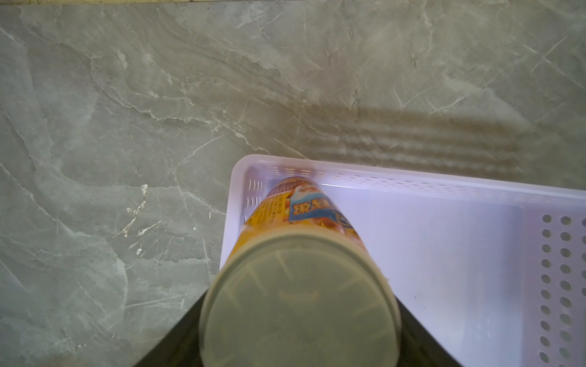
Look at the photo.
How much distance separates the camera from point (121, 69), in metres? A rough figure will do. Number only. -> 0.25
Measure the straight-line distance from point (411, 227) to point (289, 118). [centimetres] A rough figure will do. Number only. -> 19
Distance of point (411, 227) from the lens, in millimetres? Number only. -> 240
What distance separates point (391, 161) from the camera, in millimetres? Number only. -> 247
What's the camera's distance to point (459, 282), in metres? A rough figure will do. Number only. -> 0.24
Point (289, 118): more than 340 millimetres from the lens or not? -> No.
